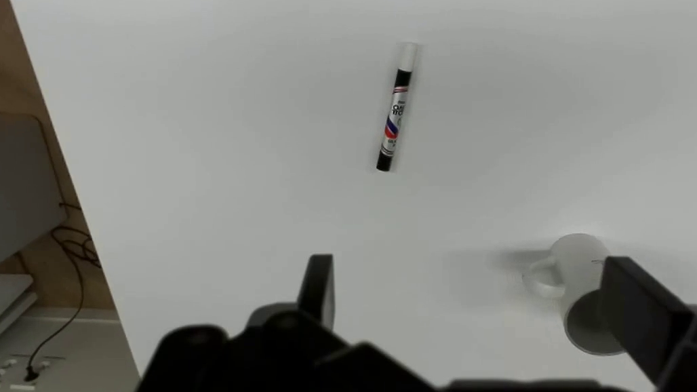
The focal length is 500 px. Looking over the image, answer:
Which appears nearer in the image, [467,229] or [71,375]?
[467,229]

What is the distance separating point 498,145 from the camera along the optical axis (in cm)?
55.2

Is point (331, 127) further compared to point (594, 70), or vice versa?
point (331, 127)

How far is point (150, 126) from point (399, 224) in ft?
1.054

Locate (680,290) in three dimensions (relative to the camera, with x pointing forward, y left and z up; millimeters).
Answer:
(581, -405, -115)

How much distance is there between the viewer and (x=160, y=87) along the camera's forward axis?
59.3 centimetres

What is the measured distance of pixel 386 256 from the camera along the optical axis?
0.631m

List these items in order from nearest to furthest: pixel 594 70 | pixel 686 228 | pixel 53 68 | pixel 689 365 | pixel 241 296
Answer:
pixel 689 365 < pixel 594 70 < pixel 686 228 < pixel 53 68 < pixel 241 296

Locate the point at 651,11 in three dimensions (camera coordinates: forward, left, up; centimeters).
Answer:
(47.6, -29.5, 18.0)

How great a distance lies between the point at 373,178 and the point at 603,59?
27.5 centimetres

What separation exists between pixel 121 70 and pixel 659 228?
64.6cm

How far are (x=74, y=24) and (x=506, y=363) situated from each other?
26.57 inches

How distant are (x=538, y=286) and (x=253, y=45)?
1.306 feet

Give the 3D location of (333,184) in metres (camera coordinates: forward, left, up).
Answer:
(0.604, 0.018, 0.014)

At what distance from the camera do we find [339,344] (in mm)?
105

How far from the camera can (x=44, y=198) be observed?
1517 mm

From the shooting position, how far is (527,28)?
50.2cm

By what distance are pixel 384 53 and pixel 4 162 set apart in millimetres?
1270

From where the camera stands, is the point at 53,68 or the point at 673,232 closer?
the point at 673,232

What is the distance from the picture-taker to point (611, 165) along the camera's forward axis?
53.9cm

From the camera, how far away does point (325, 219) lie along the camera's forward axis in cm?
62.4

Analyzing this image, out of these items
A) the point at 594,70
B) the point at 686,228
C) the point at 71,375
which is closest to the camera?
the point at 594,70

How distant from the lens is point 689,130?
51.0 cm
